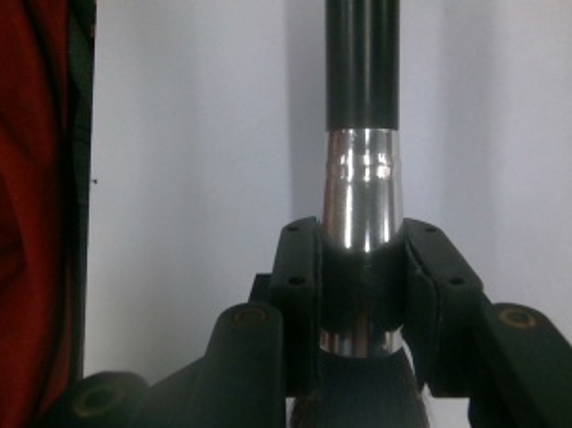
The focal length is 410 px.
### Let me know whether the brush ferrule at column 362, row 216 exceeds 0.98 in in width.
no

